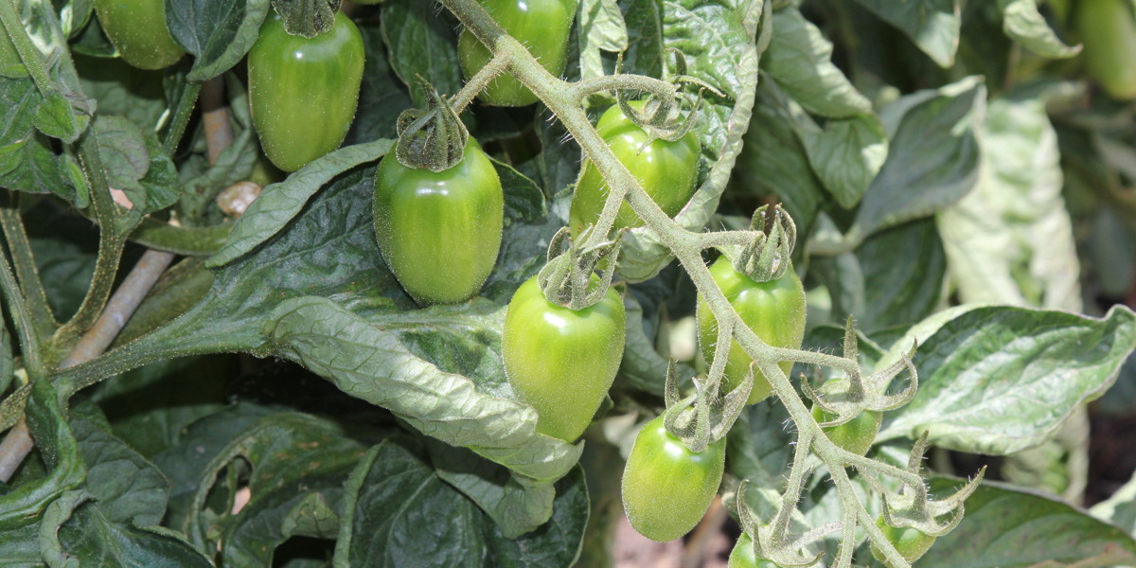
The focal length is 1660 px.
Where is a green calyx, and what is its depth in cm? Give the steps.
Location: (431, 134)
Edges: (428, 169), (433, 85)
Apparent size = √((433 - 428)² + (169 - 85)²) = 84 px
Real size ≈ 2.0 cm
Distance = focal length × real size / apparent size = 1660 × 2.0 / 84 = 39.5 cm
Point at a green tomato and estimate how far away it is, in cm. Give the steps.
Location: (562, 357)
Edges: (534, 276), (566, 441)
Apparent size = √((566 - 534)² + (441 - 276)²) = 168 px
Real size ≈ 4.0 cm
Distance = focal length × real size / apparent size = 1660 × 4.0 / 168 = 39.5 cm
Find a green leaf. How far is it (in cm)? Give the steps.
Location: (415, 382)
Edges: (276, 310), (572, 465)
Apparent size = √((572 - 276)² + (465 - 310)²) = 334 px
Real size ≈ 8.1 cm
Distance = focal length × real size / apparent size = 1660 × 8.1 / 334 = 40.3 cm
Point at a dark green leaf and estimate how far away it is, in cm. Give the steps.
Location: (292, 199)
Edges: (205, 262), (387, 140)
Apparent size = √((387 - 205)² + (262 - 140)²) = 219 px
Real size ≈ 5.6 cm
Distance = focal length × real size / apparent size = 1660 × 5.6 / 219 = 42.4 cm
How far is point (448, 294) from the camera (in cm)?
43.1
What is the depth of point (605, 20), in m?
0.441
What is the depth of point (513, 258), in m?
0.453
